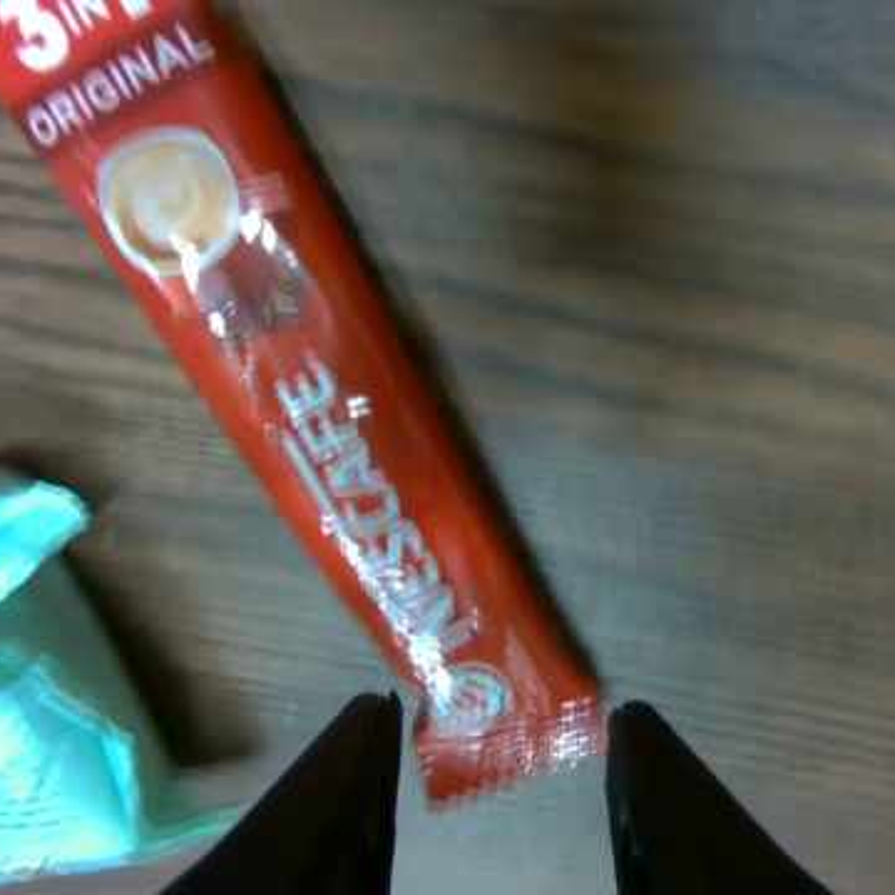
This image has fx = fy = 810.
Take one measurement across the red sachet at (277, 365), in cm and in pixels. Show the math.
True span: about 2.7 cm
Opposite edges: (213, 407), (378, 302)
Span in pixels = sqrt((378 - 213)^2 + (407 - 302)^2) = 196 px
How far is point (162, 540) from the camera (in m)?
0.133
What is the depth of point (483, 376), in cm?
11.6
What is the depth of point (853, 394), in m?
0.113
